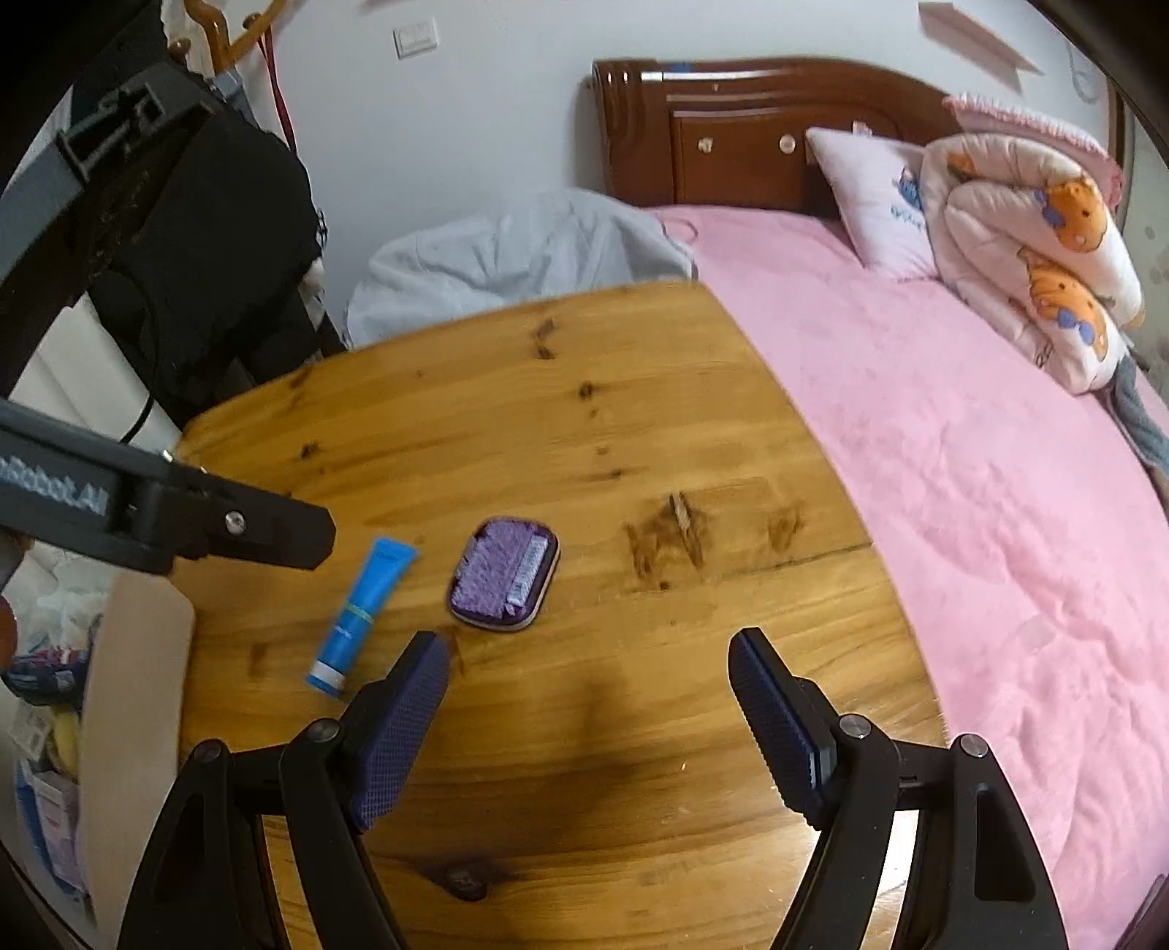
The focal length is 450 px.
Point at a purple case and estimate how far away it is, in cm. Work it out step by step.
Pixel: (501, 582)
Edges: (482, 627), (525, 520)
Size in the image = √((525 - 482)² + (627 - 520)²) = 115 px
Real size ≈ 5.7 cm
Distance = focal length × real size / size in the image = 450 × 5.7 / 115 = 22.3 cm
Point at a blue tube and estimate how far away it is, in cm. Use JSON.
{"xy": [387, 562], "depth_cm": 22.8}
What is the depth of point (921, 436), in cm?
39.1
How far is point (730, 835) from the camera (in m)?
0.140
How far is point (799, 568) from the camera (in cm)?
21.0
